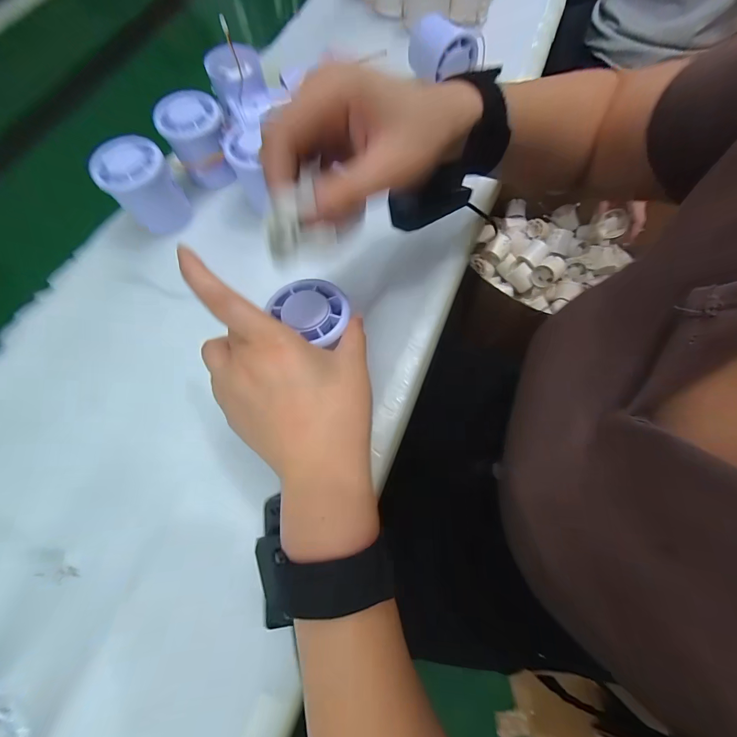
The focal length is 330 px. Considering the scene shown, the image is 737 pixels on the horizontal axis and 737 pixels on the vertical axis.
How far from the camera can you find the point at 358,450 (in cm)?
15.7

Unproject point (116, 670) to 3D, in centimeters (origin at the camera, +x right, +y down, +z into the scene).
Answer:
(-15.1, 18.1, 19.9)

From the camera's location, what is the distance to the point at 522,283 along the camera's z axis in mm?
780

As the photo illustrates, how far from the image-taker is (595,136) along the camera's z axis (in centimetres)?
24.1

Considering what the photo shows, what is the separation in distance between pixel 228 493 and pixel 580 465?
0.222m

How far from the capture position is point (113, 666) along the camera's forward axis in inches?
7.85

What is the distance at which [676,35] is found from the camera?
23.21 inches

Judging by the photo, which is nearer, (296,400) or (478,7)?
(296,400)

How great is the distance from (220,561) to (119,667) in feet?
0.253

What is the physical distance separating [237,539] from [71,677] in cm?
11.4

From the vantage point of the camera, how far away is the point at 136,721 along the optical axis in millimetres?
191

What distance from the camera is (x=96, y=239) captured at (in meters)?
0.314

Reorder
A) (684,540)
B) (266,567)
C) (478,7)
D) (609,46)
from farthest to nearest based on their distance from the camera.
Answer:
1. (609,46)
2. (478,7)
3. (266,567)
4. (684,540)

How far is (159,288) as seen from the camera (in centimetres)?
29.3

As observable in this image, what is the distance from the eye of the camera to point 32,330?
0.276 metres

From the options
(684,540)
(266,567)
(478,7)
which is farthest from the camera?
(478,7)

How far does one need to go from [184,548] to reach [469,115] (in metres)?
0.319

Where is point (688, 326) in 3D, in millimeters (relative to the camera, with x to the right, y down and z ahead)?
(132, -17, 137)

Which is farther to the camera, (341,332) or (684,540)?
(341,332)

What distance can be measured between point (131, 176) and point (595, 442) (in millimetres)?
369

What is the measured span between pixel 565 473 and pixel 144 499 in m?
0.272

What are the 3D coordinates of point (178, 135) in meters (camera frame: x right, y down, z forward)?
(-0.163, -0.200, 0.285)

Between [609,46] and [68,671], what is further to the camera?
[609,46]
